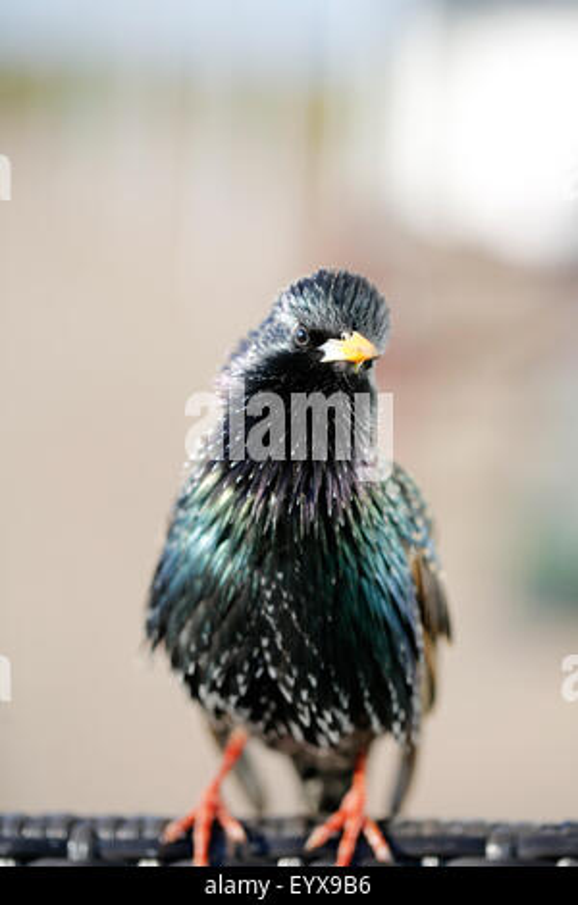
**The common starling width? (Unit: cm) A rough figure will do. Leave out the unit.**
8

